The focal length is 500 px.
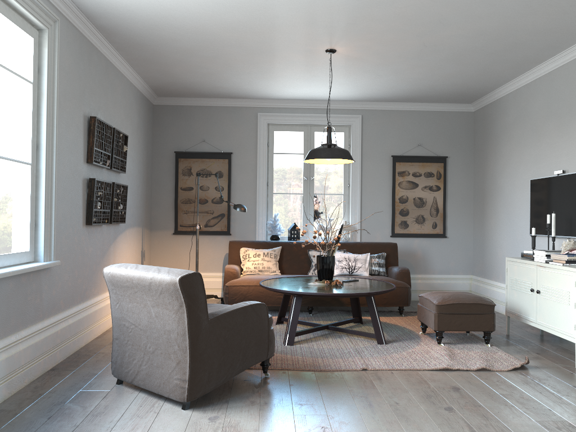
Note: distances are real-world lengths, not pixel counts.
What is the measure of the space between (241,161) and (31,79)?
3.62 metres

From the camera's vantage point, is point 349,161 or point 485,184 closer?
point 349,161

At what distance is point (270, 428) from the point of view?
2618mm

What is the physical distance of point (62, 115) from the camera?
12.6 ft

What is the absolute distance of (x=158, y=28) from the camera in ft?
14.2

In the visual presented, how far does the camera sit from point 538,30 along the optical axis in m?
4.25

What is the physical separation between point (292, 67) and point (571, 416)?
404 centimetres

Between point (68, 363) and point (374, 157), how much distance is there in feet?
15.4

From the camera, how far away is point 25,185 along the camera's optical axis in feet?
11.6

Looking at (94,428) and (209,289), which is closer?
(94,428)

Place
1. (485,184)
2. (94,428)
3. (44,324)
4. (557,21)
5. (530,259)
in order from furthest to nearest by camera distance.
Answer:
(485,184)
(530,259)
(557,21)
(44,324)
(94,428)

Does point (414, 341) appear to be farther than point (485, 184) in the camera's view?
No

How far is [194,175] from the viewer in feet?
22.3

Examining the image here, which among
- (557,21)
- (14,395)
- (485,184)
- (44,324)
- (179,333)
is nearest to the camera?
(179,333)

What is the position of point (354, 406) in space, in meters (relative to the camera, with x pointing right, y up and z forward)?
(0.39, -1.15, 2.95)

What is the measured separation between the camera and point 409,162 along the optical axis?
692cm

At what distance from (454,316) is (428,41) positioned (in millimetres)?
2472

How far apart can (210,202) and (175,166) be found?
0.69 meters

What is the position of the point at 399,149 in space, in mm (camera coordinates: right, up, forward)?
(1559, 878, 6965)

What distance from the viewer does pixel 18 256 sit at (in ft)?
10.8

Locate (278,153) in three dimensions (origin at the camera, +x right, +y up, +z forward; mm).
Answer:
(-137, 820, 6942)

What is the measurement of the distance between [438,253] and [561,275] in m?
2.98

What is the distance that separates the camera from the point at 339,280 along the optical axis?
16.7 ft
